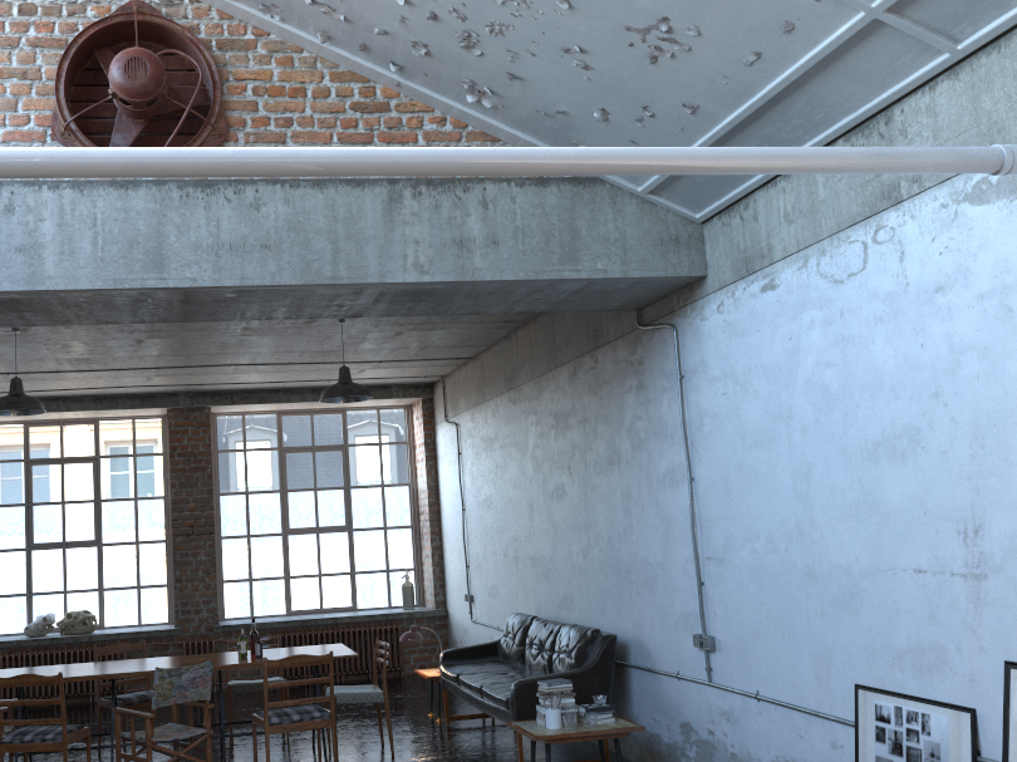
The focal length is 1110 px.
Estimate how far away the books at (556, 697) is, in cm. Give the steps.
Edges: (537, 696), (575, 696)
Actual size ≈ 27.9 cm
Apparent size = 575 - 537 = 38 px
Distance = focal length × actual size / apparent size = 1110 × 27.9 / 38 = 815.0 cm
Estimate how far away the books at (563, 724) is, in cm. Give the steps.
Edges: (536, 721), (578, 721)
Actual size ≈ 30.4 cm
Apparent size = 578 - 536 = 42 px
Distance = focal length × actual size / apparent size = 1110 × 30.4 / 42 = 803.4 cm
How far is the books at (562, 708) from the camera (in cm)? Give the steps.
Edges: (536, 708), (578, 707)
Actual size ≈ 30.6 cm
Apparent size = √((578 - 536)² + (708 - 707)²) = 42 px
Distance = focal length × actual size / apparent size = 1110 × 30.6 / 42 = 808.7 cm
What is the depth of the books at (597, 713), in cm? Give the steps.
Edges: (577, 712), (613, 712)
Actual size ≈ 26.6 cm
Apparent size = 613 - 577 = 36 px
Distance = focal length × actual size / apparent size = 1110 × 26.6 / 36 = 820.2 cm
